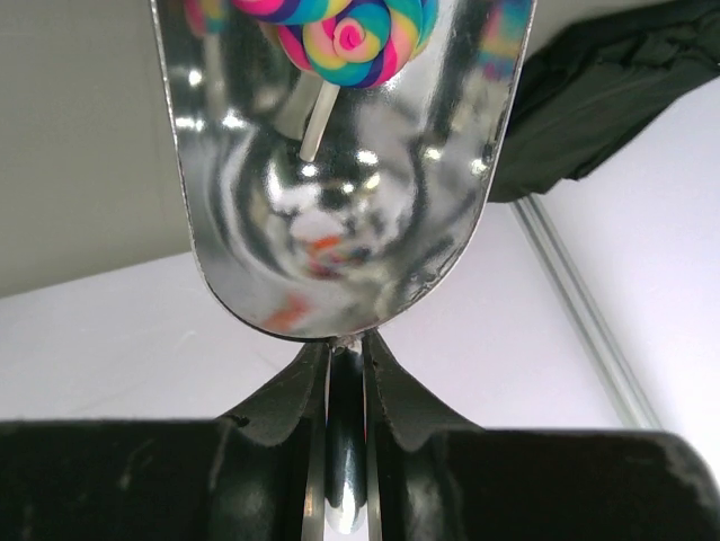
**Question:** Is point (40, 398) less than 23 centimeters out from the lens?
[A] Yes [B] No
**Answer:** B

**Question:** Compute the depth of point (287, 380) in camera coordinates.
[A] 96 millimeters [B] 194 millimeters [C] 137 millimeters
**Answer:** A

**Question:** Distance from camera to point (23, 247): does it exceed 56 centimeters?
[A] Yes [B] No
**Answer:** B

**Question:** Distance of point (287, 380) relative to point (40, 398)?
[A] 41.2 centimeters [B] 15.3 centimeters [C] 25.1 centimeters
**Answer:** A

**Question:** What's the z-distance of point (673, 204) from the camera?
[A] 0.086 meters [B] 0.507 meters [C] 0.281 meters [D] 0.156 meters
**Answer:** B

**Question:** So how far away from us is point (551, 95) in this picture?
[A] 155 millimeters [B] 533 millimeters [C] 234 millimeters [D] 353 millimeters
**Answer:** D

